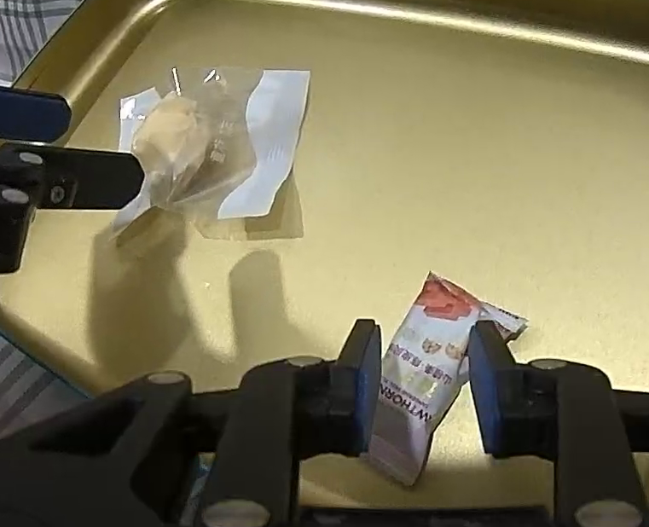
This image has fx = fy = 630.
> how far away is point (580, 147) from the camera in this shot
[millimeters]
Approx. 215 millimeters.
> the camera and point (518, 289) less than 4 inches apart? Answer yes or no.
No.
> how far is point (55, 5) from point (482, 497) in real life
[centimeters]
Approx. 36.8 centimeters.
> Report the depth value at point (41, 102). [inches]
Approx. 8.7 inches.
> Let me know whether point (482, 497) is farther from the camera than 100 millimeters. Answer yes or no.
Yes.
